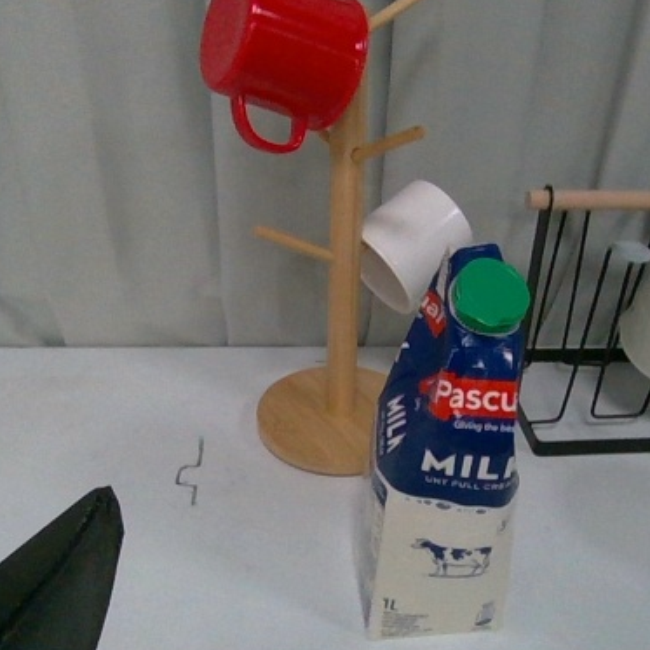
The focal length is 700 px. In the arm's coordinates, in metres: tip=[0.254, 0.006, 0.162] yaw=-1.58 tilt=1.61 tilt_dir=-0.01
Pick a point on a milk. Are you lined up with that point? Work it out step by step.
Milk: at (446, 462)
Going straight down, the gripper lands: below the image
Gap right in the image ≈ 0.043 m
Gap up in the image ≈ 0.150 m
Image right, in the arm's axes = (cos(yaw), sin(yaw)) = (cos(-1.58), sin(-1.58)) = (-0.009, -1.000)
Image up, in the arm's axes = (-sin(yaw), cos(yaw)) = (1.000, -0.009)
Move = gap right × image right + gap up × image up = 0.043 × (-0.009, -1.000) + 0.150 × (1.000, -0.009) = (0.150, -0.044) m
Goal = tip + move = (0.254, 0.006) + (0.150, -0.044) = (0.404, -0.038) m
Distance to move = √(0.150² + (-0.044)²) = 0.156 m
Lined up (within 0.02 m)? 0.156 ≥ 0.02, so no
